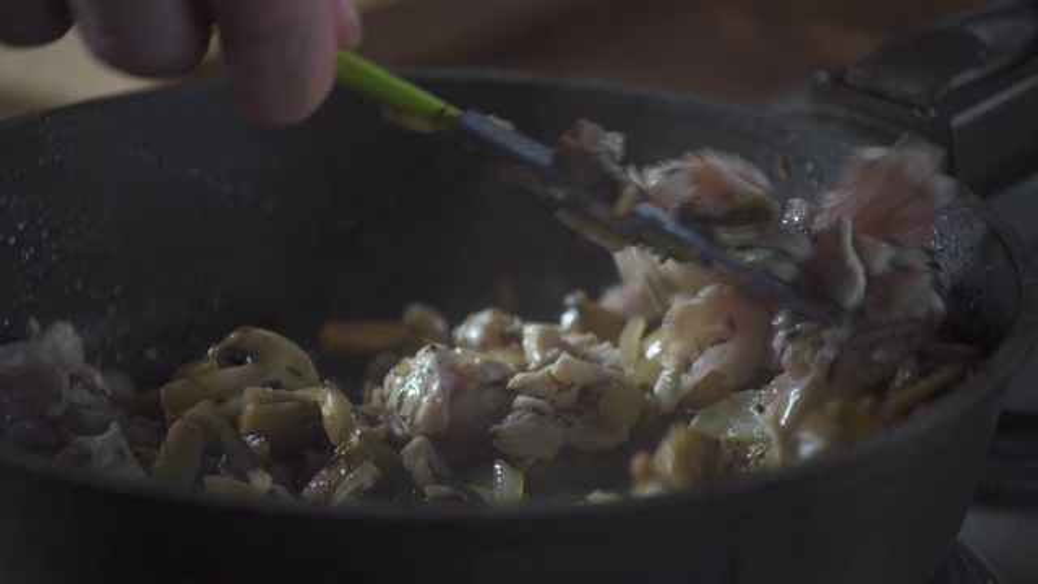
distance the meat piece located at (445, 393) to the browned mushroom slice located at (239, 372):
57 mm
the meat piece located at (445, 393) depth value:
521 mm
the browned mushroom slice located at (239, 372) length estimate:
38 mm
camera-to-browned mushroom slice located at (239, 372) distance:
543 mm
